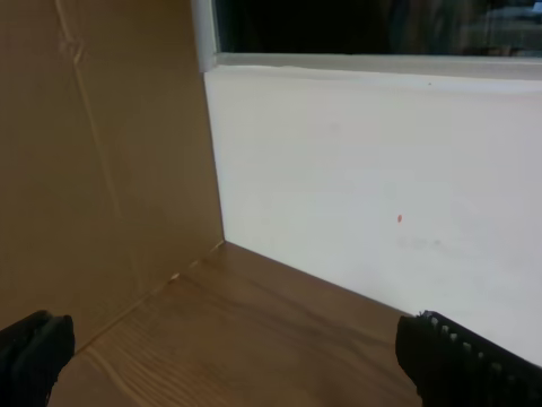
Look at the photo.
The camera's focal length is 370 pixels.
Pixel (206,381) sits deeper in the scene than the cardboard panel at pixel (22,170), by 7.5 cm.
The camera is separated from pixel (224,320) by 59.2 cm.
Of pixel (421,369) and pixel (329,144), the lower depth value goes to pixel (421,369).
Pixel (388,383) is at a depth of 49.7 cm.
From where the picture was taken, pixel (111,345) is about 55.0 cm away.
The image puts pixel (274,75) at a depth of 55.3 cm.
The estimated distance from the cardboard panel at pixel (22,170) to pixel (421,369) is 48.4 cm.
